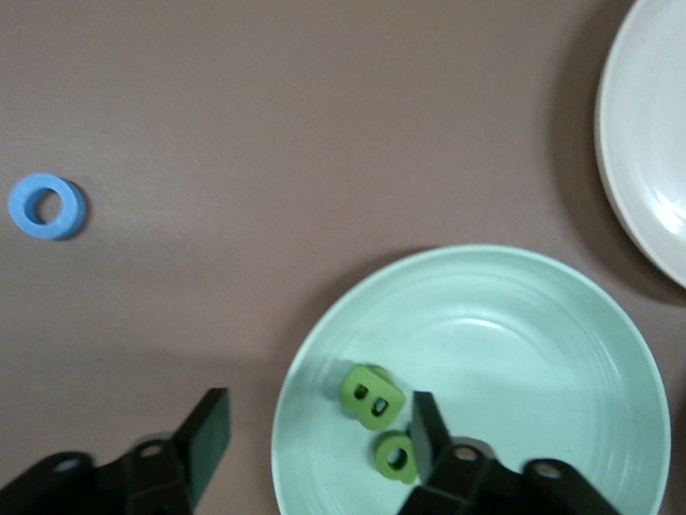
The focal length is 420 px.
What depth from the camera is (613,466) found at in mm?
216

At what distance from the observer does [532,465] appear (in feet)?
0.345

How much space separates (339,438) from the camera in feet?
0.706

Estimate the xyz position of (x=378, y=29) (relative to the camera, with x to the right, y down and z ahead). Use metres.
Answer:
(0.017, -0.124, 0.219)

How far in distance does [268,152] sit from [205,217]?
4.7 centimetres

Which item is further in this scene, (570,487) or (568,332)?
(568,332)

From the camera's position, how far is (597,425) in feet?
0.719

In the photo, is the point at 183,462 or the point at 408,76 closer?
the point at 183,462

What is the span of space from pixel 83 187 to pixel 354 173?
0.140 metres

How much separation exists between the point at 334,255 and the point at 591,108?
16.3 centimetres

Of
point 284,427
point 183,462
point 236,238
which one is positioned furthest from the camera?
point 236,238

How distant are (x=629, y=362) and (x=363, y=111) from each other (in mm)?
187

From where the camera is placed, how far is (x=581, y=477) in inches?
3.98

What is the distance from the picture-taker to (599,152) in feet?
0.689

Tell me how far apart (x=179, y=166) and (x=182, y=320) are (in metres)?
0.080

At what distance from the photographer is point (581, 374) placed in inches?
8.61

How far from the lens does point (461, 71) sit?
0.730 feet

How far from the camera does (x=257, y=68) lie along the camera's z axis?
216mm

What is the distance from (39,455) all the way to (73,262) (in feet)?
0.333

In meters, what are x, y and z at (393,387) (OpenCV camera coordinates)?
(0.023, 0.062, 0.204)

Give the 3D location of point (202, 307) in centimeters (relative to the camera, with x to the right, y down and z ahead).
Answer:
(-7.5, 2.4, 21.6)

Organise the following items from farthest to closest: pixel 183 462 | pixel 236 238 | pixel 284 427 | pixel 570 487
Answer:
pixel 236 238 > pixel 284 427 > pixel 183 462 > pixel 570 487

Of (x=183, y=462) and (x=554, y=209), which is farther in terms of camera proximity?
(x=554, y=209)
